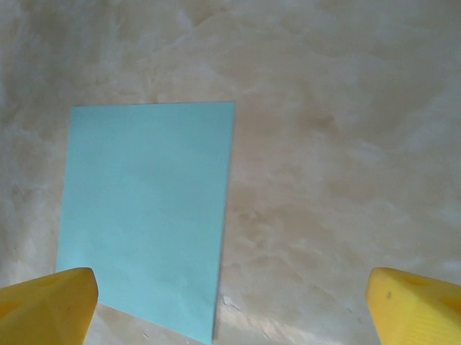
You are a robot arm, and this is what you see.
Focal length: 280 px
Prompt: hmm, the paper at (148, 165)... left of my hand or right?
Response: left

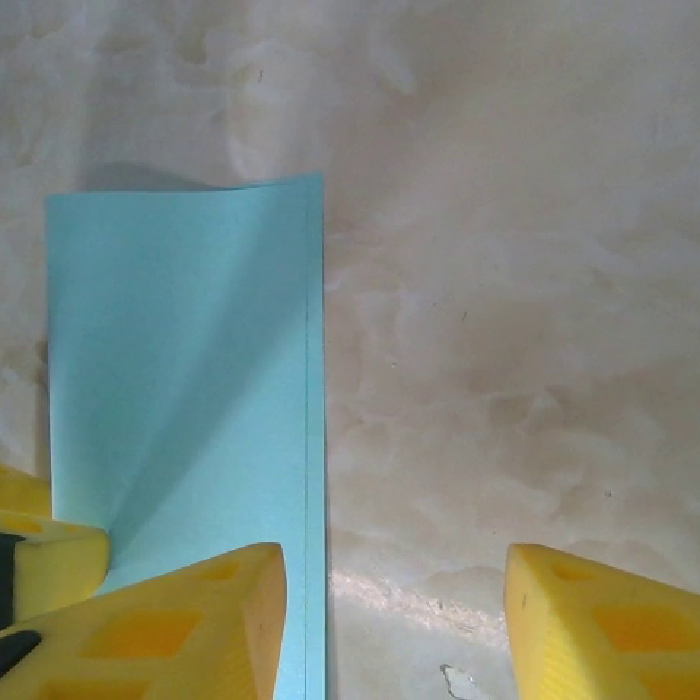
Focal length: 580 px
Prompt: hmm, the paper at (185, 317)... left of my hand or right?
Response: left

